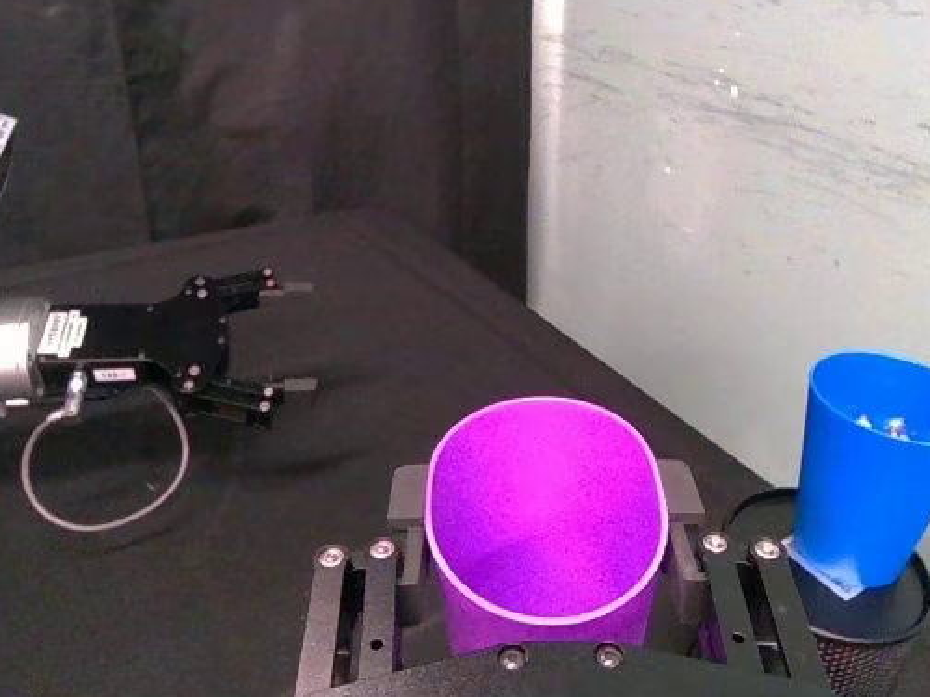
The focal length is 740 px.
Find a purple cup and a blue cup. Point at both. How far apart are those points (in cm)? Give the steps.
Purple cup: pixel (545, 521), depth ≈ 17.2 cm
Blue cup: pixel (854, 452), depth ≈ 27.3 cm
Offset in the image plane ≈ 12.4 cm
Depth offset = 27.3 − 17.2 = 10.1 cm
Straight-line distance = √(offset in the image plane² + depth offset²) = √(12.4² + 10.1²) = 16.0 cm
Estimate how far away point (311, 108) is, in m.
0.873
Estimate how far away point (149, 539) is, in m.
0.433
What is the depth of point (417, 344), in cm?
64.7
